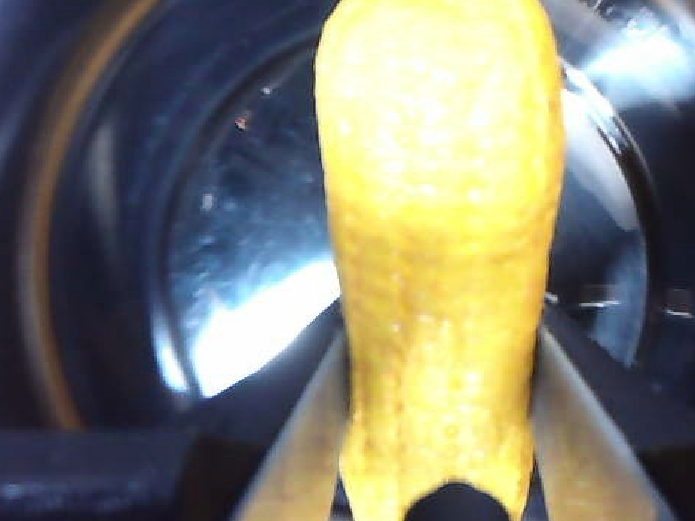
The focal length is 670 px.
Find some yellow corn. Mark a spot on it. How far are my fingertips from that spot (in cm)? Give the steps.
Where the fingertips would meet: at (447, 310), depth ≈ 13.4 cm
Yellow corn: at (438, 91), depth ≈ 8.9 cm
Ahead = object depth − fingertip depth = 8.9 − 13.4 = -4.5 cm
Right of the fingertips ≈ -0.1 cm
Down from the fingertips ≈ -3.8 cm
Total distance = √(ahead² + right² + down²) = √((-4.5)² + (-0.1)² + (-3.8)²) = 5.9 cm
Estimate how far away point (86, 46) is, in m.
0.139
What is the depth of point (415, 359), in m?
0.101
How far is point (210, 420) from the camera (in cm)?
8.2
